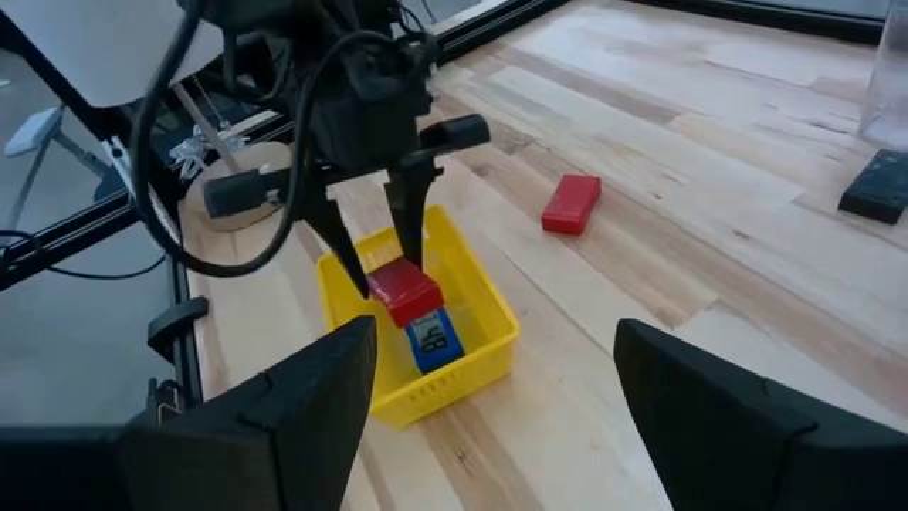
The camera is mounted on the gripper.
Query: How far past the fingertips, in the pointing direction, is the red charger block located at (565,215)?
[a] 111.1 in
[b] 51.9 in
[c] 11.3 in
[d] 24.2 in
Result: c
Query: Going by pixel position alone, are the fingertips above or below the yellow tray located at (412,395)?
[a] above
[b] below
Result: a
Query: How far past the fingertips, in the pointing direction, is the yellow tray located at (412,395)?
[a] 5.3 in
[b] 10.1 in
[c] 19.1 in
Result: a
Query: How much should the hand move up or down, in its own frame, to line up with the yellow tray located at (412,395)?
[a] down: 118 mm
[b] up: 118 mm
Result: a
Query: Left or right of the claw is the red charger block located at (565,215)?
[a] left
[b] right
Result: b
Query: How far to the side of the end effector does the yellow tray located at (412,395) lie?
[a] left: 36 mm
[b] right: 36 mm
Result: a
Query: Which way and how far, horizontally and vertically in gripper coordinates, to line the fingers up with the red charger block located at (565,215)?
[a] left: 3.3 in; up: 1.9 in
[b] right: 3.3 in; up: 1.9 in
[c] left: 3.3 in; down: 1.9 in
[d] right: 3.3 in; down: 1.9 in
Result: d
